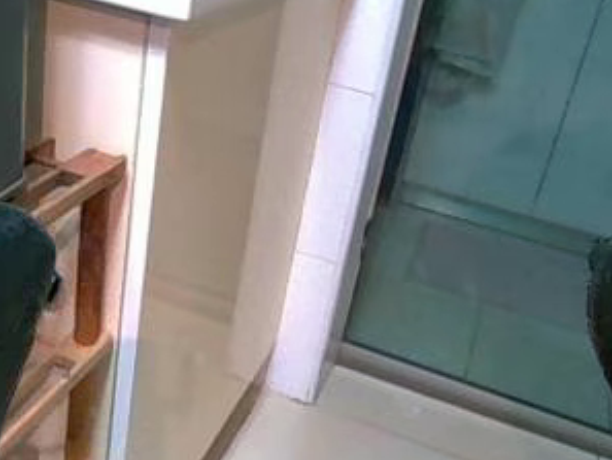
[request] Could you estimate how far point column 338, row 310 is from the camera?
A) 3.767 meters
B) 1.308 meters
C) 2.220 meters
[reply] B
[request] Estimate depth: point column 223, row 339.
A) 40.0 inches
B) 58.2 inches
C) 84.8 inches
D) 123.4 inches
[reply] A
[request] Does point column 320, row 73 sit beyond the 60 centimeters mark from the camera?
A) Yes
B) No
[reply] A
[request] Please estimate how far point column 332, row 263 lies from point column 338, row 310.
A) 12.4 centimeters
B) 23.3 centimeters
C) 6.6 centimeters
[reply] A
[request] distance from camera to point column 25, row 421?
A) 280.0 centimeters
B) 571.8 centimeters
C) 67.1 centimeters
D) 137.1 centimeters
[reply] C
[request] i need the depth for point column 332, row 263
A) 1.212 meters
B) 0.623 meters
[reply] A
